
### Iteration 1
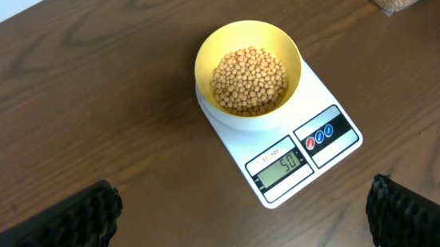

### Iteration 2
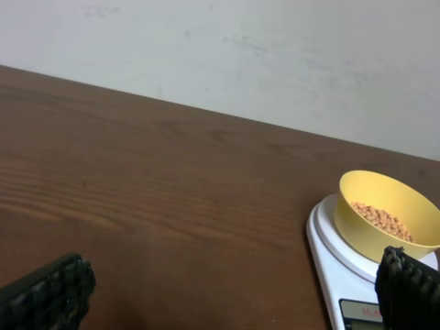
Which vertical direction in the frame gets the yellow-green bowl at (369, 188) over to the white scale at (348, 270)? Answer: Down
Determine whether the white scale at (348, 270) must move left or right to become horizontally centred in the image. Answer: Left
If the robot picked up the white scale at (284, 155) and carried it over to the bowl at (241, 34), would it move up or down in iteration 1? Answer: Up
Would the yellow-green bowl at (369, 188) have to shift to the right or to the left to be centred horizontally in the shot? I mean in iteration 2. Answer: Left
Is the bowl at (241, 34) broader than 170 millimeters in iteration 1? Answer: No
